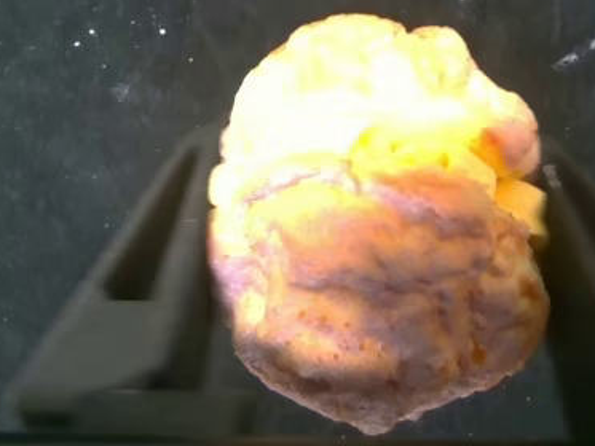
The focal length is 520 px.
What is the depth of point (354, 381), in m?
0.079
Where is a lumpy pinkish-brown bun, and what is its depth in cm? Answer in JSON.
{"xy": [377, 220], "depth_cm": 7.8}
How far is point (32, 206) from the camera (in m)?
0.140
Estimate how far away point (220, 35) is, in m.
0.119
